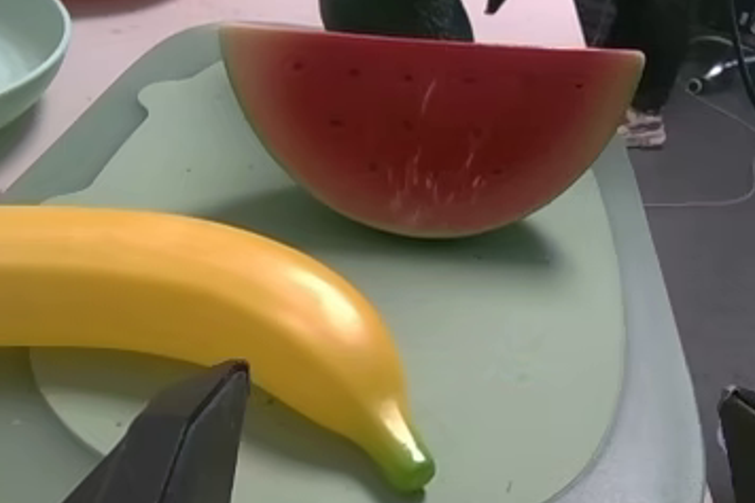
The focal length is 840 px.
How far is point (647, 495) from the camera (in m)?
0.195
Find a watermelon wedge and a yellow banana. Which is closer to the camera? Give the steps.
Watermelon wedge: at (418, 134), depth ≈ 24.3 cm
Yellow banana: at (177, 287), depth ≈ 18.6 cm
Comparison: 18.6 < 24.3
Closer: yellow banana
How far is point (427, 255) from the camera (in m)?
0.263
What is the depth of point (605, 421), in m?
0.213
